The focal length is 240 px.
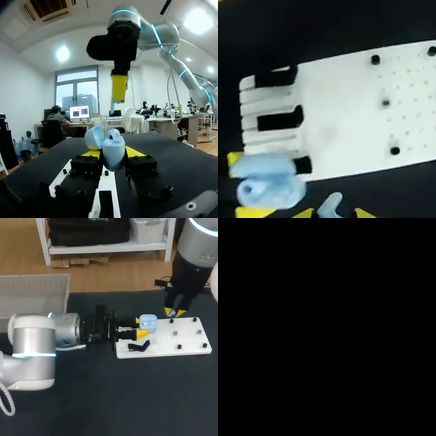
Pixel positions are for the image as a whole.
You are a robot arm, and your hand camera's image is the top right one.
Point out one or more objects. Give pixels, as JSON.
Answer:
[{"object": "case", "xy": [270, 190]}, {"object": "small pale earbud", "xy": [332, 215]}]

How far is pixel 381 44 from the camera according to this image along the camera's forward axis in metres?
0.319

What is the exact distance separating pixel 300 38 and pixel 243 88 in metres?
0.111

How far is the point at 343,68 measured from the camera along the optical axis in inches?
12.46

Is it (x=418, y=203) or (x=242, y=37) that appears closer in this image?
(x=418, y=203)

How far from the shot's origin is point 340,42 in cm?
33.1

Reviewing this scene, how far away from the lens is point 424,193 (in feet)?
0.874

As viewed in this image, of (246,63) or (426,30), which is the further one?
(246,63)

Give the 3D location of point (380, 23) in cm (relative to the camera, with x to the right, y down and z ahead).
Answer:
(7.6, -12.7, 32.7)

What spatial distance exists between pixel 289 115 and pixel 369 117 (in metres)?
0.099

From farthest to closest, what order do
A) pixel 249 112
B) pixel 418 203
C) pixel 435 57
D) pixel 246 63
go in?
pixel 246 63
pixel 249 112
pixel 435 57
pixel 418 203

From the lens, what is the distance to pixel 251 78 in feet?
1.110

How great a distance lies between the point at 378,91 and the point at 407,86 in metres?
0.039

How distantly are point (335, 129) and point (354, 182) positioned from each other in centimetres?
7.1

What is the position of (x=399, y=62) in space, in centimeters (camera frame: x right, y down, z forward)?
(9.6, -6.3, 30.4)

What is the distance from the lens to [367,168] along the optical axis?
0.283 metres

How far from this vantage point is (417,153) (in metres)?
0.275

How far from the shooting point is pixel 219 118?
13.44 inches
